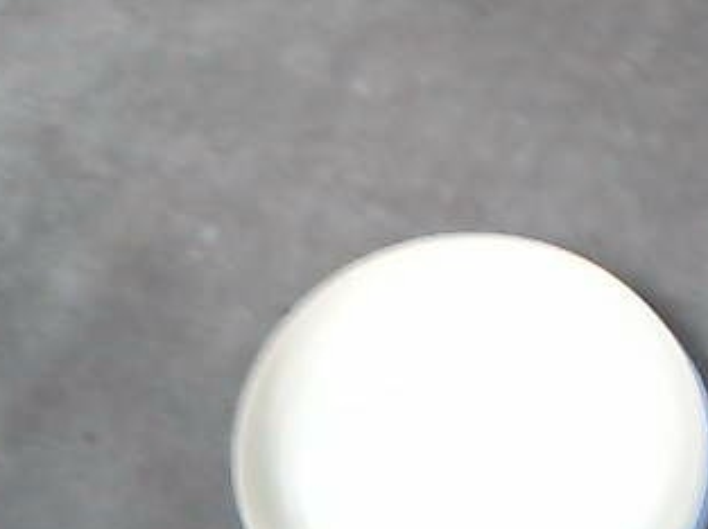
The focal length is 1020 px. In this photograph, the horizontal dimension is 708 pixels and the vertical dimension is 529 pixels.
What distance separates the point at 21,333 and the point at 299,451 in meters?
0.204

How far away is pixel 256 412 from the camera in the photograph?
0.492m

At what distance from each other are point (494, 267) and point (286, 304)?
0.117m

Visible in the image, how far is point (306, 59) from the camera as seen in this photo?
0.662 metres

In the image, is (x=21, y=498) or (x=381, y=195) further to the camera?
(x=381, y=195)

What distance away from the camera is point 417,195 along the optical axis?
0.568 metres

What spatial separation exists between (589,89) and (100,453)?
13.11 inches

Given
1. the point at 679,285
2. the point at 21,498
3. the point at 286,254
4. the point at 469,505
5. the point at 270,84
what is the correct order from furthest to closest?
1. the point at 270,84
2. the point at 286,254
3. the point at 21,498
4. the point at 679,285
5. the point at 469,505

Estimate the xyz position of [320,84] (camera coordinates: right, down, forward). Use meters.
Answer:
(-0.021, -0.114, 0.643)

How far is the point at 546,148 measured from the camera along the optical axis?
56.2 cm

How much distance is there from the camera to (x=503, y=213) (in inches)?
21.43

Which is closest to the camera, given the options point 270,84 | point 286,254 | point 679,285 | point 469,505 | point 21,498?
point 469,505

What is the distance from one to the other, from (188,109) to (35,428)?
0.763 feet

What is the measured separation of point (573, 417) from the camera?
1.513 feet

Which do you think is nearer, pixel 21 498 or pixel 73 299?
pixel 21 498

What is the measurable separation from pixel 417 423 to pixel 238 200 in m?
0.197

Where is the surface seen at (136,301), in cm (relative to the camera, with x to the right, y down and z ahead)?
(-12.3, 2.1, 57.7)

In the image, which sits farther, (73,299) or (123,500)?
(73,299)

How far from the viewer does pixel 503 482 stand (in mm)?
450

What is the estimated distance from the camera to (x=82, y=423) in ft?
1.766

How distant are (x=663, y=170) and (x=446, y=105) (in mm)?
136

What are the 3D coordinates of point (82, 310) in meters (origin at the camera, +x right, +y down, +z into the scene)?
(-0.156, 0.027, 0.584)

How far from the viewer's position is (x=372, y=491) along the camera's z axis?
0.462 metres
